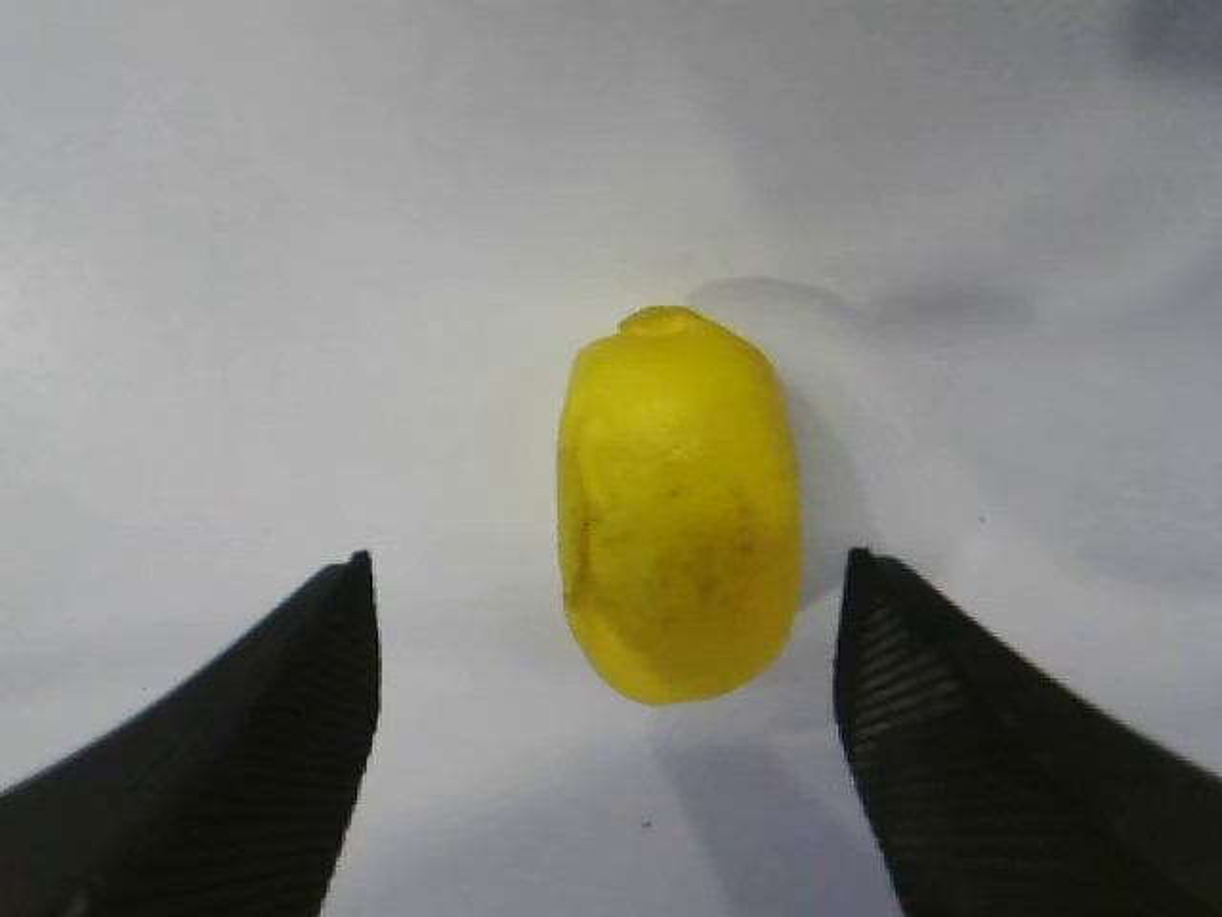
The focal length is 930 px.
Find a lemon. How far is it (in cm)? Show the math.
Pixel: (680, 507)
Opposite edges: (675, 306), (684, 699)
Apparent size = sqrt((684 - 675)**2 + (699 - 306)**2) = 393 px
Real size ~ 6.5 cm
Distance from the camera = focal length * real size / apparent size = 930 * 6.5 / 393 = 15.4 cm
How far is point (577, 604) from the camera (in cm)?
15.1
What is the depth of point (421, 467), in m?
0.188
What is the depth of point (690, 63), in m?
0.170
